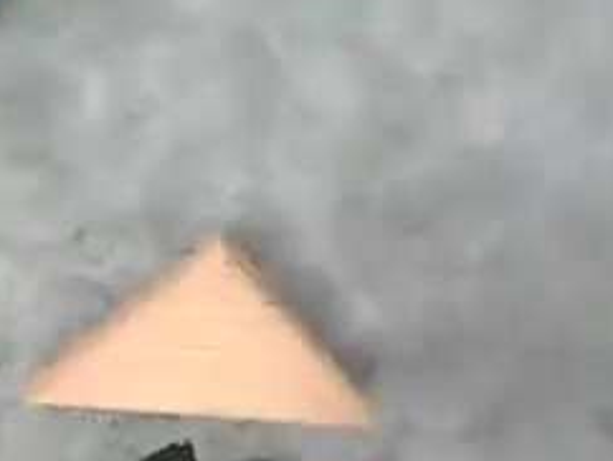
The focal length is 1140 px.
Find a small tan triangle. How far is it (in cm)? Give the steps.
Pixel: (206, 345)
Edge pixels: (198, 414), (210, 240)
Size in pixels = sqrt((210 - 198)^2 + (414 - 240)^2) = 174 px
True size ≈ 2.5 cm
Distance = focal length * true size / size in pixels = 1140 * 2.5 / 174 = 16.4 cm
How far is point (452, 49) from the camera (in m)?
0.147
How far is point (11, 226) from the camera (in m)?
0.152
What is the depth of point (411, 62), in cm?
14.8
